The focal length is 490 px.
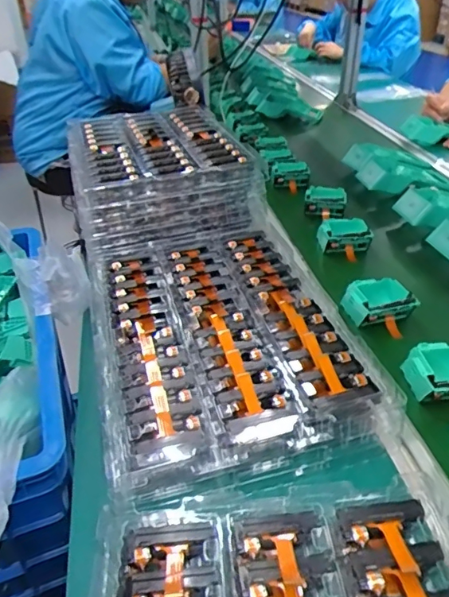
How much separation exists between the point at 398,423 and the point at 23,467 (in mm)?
338

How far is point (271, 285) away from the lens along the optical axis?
23.79 inches

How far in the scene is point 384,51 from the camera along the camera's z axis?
1924 mm

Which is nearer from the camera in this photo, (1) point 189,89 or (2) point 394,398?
(2) point 394,398

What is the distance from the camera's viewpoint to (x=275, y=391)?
469 mm

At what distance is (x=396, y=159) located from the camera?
3.481ft

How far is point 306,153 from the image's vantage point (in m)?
1.599

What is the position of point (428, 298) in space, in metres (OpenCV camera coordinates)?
(0.295, 0.000, 0.704)

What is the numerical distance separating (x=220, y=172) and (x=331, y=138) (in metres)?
0.978

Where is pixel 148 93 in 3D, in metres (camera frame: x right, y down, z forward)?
(-0.225, -0.608, 1.431)

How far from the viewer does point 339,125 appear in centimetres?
153.3

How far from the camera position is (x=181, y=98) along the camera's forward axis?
3.181 ft

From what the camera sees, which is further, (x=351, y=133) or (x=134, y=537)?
(x=351, y=133)

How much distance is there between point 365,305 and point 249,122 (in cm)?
81.5

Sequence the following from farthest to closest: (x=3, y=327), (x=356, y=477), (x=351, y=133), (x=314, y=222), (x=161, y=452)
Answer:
(x=351, y=133), (x=314, y=222), (x=3, y=327), (x=356, y=477), (x=161, y=452)

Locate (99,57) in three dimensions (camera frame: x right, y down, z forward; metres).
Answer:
(-0.350, -0.673, 1.347)

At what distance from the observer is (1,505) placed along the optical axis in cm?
36.1

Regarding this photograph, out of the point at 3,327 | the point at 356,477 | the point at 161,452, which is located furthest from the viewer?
the point at 3,327

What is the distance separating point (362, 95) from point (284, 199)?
733 mm

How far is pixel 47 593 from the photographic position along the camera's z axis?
1.812 feet

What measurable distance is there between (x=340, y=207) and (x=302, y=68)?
1.492m

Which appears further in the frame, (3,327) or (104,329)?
(3,327)

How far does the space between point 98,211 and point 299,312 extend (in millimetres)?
308
